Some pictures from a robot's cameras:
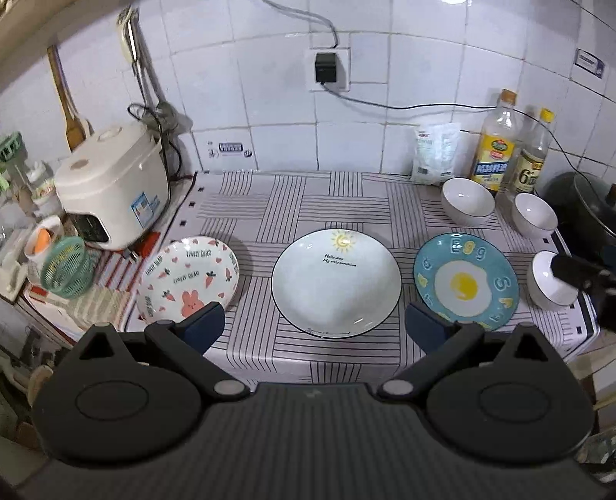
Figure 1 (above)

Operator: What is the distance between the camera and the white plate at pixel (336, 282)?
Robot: 47.0 cm.
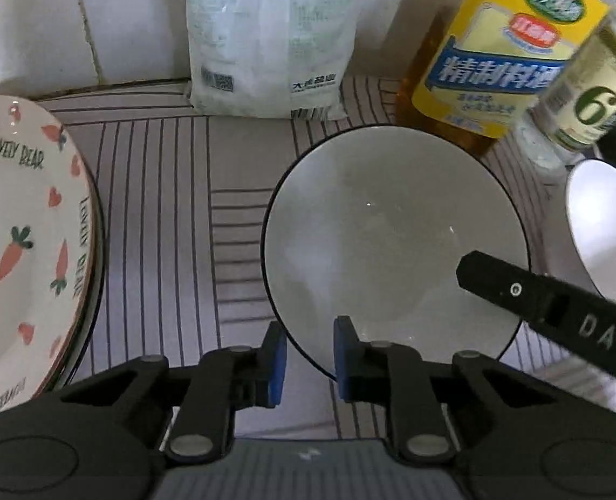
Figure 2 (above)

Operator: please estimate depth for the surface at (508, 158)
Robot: 29.2 cm.
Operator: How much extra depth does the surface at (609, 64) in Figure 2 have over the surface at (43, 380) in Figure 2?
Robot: 5.0 cm.
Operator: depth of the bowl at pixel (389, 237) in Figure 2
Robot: 18.2 cm.
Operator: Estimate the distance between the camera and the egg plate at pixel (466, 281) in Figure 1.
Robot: 44.6 cm.
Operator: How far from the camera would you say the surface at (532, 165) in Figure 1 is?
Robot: 48.8 cm.
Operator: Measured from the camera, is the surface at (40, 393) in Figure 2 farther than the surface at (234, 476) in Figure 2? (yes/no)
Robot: Yes.
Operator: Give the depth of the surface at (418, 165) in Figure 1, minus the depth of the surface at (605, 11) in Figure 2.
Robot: 45.5 cm.
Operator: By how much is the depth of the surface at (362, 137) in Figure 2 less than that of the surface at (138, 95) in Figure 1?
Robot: 35.6 cm.
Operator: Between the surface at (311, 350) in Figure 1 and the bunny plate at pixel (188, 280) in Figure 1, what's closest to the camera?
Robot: The surface at (311, 350) in Figure 1.
